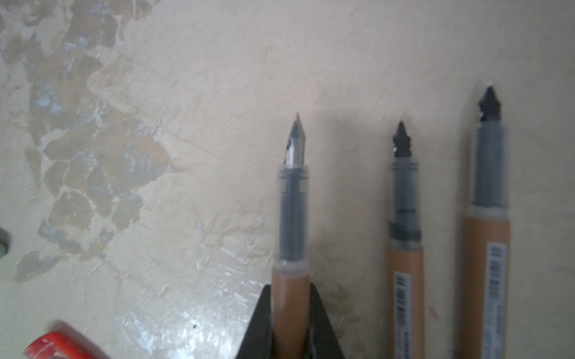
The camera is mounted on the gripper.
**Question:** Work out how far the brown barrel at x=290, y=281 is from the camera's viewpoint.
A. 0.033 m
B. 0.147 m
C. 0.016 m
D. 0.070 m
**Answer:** D.

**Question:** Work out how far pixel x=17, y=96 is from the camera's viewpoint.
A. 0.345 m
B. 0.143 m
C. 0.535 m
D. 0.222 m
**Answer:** B.

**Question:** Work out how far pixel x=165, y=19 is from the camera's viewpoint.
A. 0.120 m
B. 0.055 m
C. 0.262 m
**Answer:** A.

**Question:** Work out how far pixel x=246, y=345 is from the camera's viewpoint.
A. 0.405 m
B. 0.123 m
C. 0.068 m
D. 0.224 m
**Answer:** C.

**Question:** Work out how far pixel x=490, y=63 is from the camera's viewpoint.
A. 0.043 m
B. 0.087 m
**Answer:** B.

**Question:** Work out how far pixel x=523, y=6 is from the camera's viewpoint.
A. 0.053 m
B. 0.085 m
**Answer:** B.

